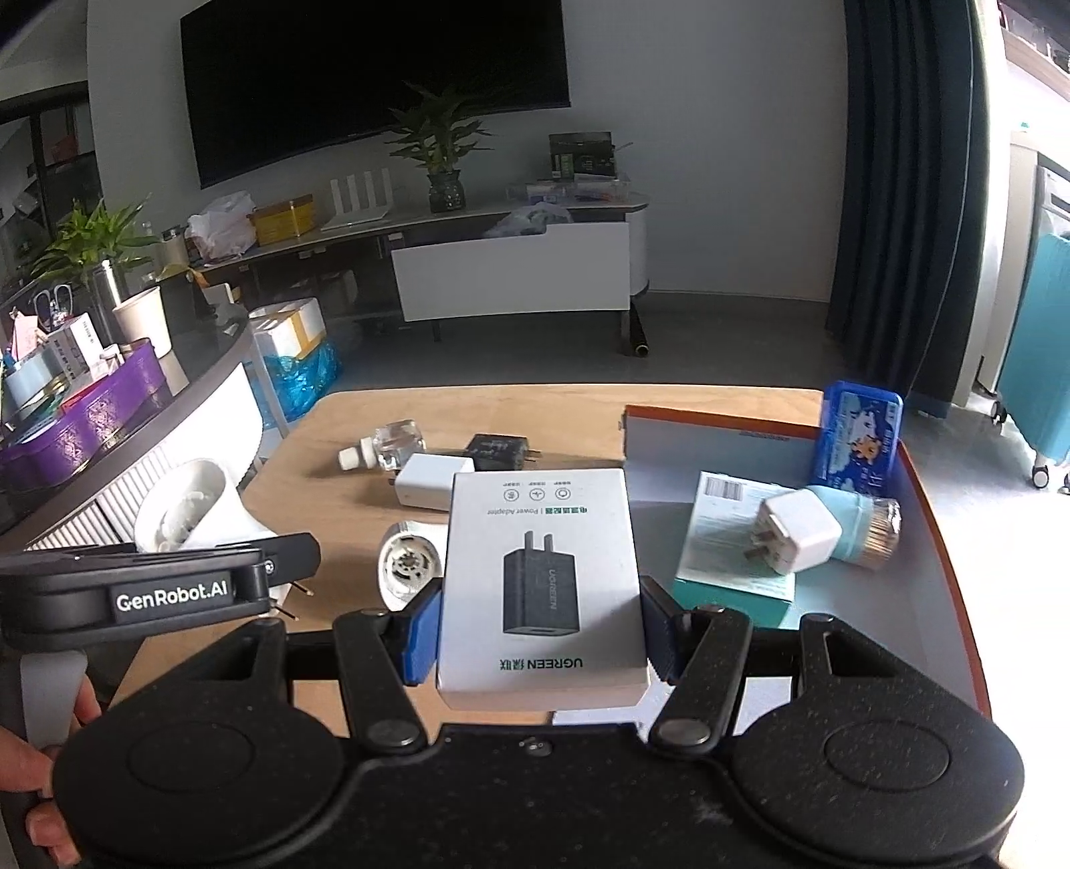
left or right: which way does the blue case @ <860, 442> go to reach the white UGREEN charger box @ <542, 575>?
Left

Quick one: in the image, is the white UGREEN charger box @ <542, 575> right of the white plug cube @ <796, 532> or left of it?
Left

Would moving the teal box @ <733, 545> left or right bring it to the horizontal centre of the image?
Left

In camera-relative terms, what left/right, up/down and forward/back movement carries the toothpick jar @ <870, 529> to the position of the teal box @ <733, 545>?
Left: 9.0cm, down: 0.7cm and forward: 1.4cm

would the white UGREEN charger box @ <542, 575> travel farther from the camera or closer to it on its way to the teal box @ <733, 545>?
Farther

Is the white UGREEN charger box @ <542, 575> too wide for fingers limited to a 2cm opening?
Yep

